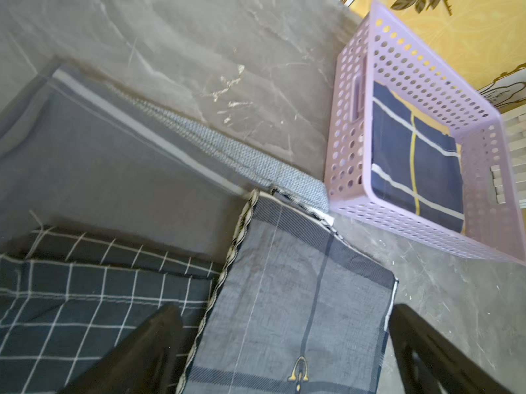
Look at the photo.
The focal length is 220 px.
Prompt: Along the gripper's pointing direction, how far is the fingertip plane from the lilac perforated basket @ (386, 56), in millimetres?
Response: 332 mm.

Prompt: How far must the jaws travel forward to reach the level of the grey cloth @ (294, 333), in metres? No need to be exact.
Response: 0.06 m.

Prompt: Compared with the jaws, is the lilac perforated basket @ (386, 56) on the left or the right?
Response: Right.

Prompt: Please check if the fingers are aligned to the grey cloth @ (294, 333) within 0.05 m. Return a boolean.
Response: False

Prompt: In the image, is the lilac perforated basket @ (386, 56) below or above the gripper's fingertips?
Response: Above.

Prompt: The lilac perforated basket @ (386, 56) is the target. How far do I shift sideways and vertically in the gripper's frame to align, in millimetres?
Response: Right by 163 mm, up by 108 mm.

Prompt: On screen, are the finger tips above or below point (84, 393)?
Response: Above.

